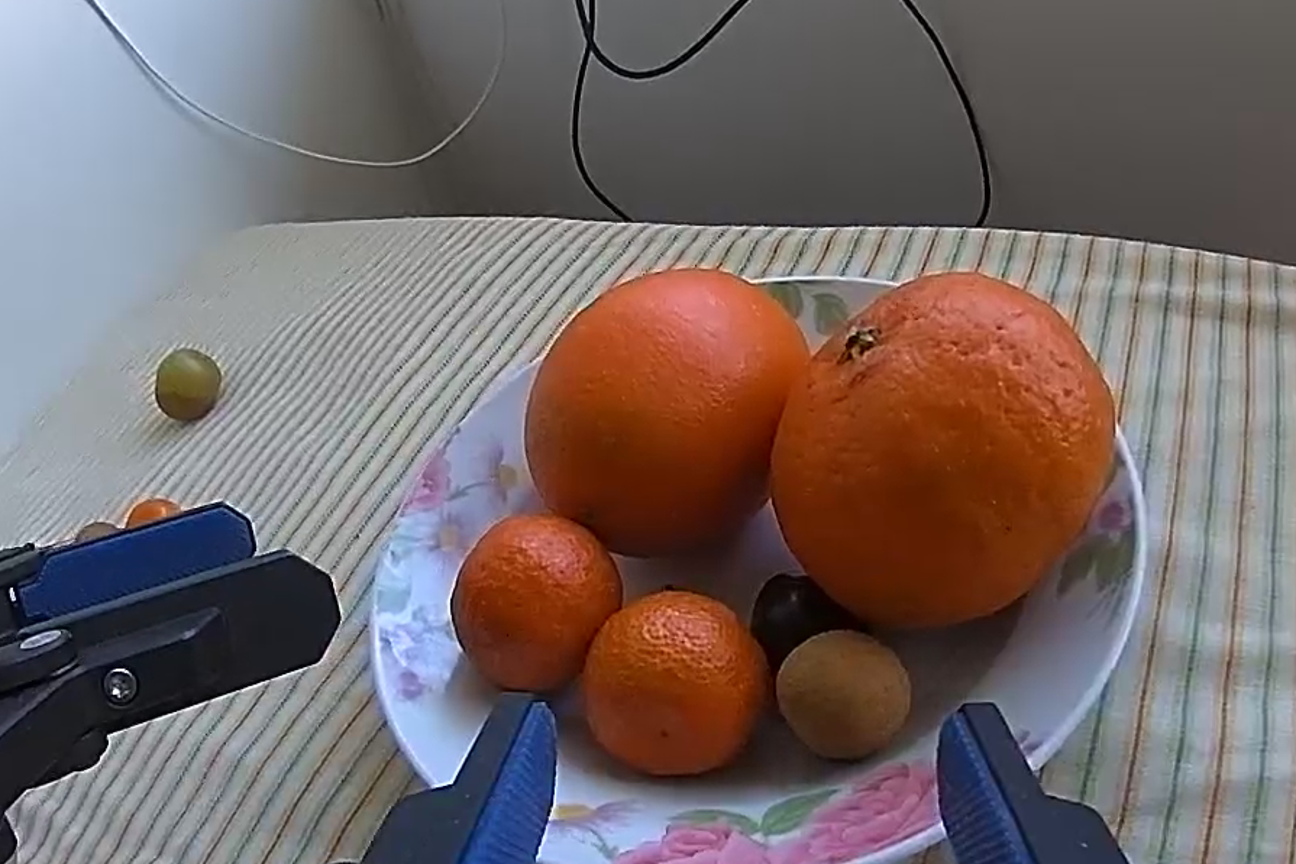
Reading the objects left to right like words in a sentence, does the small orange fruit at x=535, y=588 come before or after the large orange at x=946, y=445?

Before

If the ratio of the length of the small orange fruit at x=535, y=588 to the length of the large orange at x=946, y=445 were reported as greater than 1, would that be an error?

Yes

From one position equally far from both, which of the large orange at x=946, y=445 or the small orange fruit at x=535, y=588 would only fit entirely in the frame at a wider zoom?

The large orange

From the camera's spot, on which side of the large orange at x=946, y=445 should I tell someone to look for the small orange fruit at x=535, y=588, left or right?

Left

